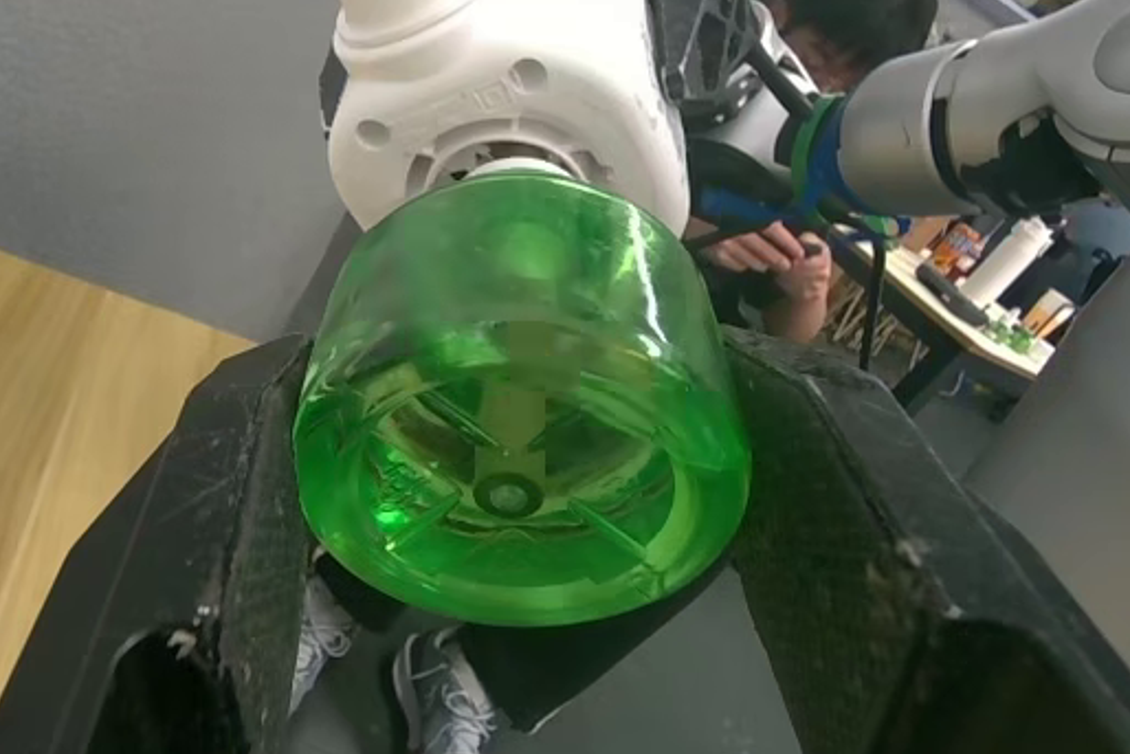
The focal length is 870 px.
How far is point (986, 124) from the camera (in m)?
0.29
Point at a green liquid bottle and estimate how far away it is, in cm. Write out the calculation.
Location: (519, 445)
Edge pixels: (451, 188), (562, 623)
Apparent size = sqrt((562 - 451)^2 + (623 - 188)^2) = 449 px
Real size ≈ 4.8 cm
Depth = focal length * real size / apparent size = 870 * 4.8 / 449 = 9.3 cm
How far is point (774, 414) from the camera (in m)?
0.08
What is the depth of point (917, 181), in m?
0.32
